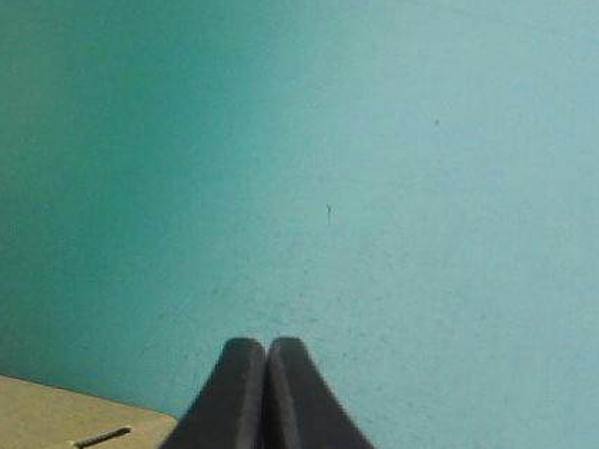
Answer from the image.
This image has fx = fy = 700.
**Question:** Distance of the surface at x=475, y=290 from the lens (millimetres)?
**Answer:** approx. 404 mm

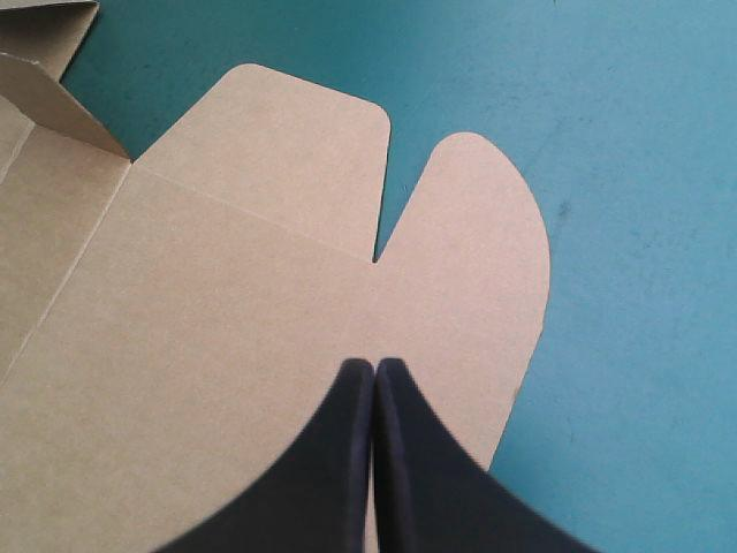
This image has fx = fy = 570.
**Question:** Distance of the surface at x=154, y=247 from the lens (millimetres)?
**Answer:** approx. 353 mm

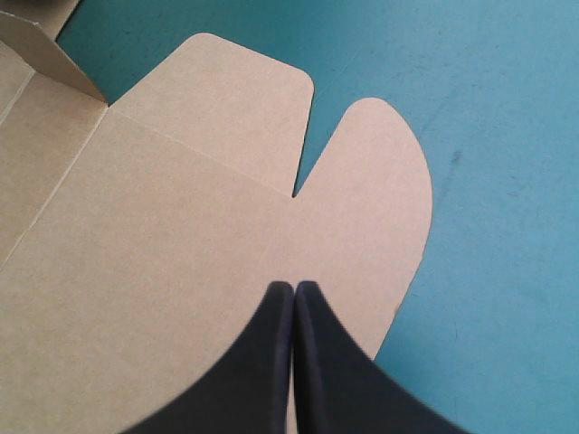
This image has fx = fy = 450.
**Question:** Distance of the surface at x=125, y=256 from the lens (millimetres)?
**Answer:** approx. 325 mm

